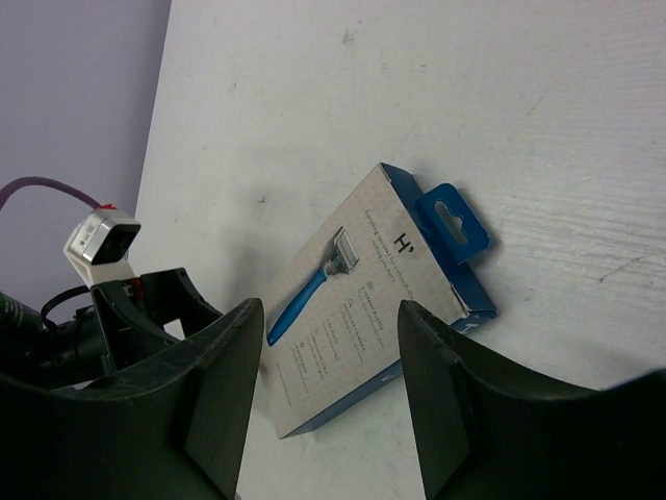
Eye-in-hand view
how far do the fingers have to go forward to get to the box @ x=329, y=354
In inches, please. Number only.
1.7
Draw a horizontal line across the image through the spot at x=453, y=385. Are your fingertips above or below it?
above
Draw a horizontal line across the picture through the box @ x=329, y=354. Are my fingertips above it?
yes
